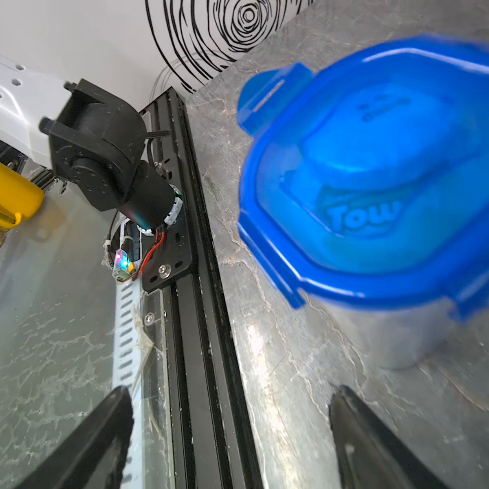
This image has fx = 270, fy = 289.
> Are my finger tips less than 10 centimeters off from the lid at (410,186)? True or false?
true
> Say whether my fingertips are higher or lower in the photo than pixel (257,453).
higher
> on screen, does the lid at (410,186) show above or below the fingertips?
above
